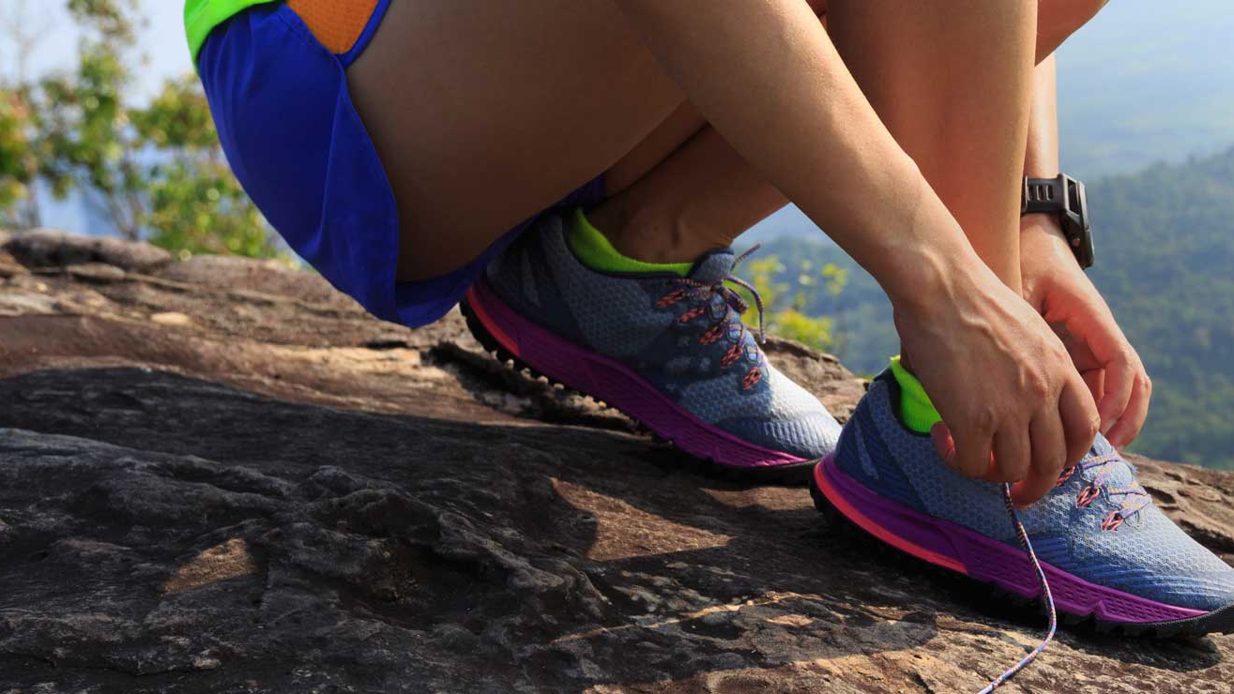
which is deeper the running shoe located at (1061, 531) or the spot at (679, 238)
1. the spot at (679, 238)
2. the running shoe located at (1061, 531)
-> 1
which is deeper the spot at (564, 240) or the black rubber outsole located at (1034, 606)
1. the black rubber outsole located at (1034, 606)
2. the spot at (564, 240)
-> 2
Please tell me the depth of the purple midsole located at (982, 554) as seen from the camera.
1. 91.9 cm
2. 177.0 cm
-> 1
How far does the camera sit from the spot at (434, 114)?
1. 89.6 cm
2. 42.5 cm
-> 1
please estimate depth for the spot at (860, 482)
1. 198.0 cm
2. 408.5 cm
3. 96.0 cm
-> 3
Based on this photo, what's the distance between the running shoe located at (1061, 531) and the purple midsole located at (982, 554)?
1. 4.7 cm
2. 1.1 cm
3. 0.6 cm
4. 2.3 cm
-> 1
